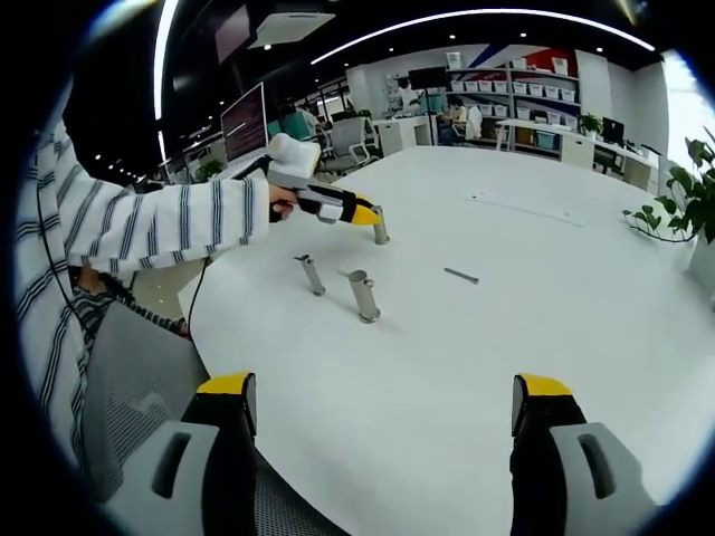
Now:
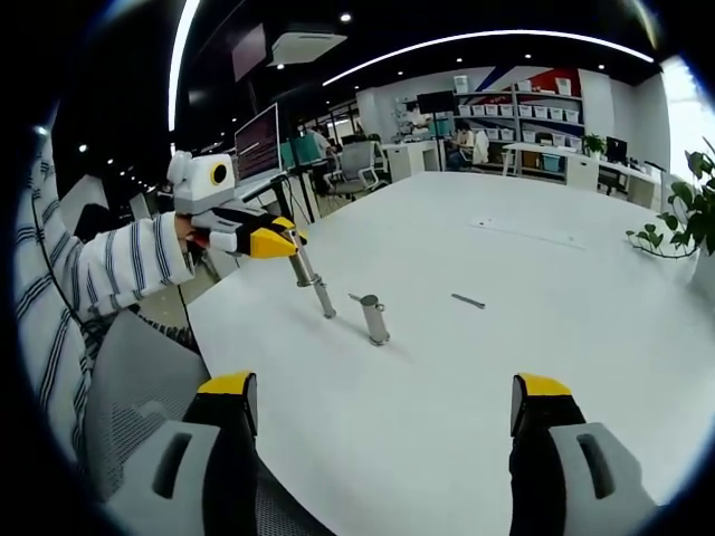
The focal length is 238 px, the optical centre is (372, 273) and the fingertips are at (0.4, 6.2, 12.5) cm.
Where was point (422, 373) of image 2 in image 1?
[415, 351]
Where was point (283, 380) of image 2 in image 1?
[275, 362]
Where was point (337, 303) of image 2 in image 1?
[326, 279]
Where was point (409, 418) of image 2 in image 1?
[402, 399]
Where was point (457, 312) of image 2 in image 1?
[449, 287]
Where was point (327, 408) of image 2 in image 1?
[319, 389]
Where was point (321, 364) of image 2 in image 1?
[311, 344]
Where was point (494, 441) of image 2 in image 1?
[490, 425]
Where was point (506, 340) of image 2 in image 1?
[500, 317]
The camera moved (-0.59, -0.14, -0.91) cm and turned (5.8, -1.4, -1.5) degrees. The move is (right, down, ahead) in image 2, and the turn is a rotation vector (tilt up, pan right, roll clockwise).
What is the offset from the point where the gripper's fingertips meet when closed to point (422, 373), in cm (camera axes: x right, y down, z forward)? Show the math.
Match in image 1: (415, 351)
Lens distortion: small
Corrected for the turn = (415, 351) rotated by (-5.8, 1.4, 1.5) degrees = (420, 380)
Disparity in y = 380 - 373 = 7 px, too small to triangulate
Depth: about 23.3 cm
Right of the camera: about 5.3 cm
Down from the camera: about 10.7 cm
From the fingertips = (right, down, depth) - fingertips = (5.3, 10.7, 23.3) - (0.4, 6.2, 12.5) = (4.9, 4.5, 10.8) cm
Would closing now pinch that exact spot? no
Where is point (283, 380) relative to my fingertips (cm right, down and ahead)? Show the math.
Match in image 1: (275, 362)
Lens distortion: too large to triangulate
Depth: about 25.4 cm
Right of the camera: about -10.9 cm
Down from the camera: about 13.1 cm
From the fingertips = (right, down, depth) - fingertips = (-10.9, 13.1, 25.4) - (0.4, 6.2, 12.5) = (-11.3, 6.9, 12.9) cm
Would closing now pinch that exact spot? no
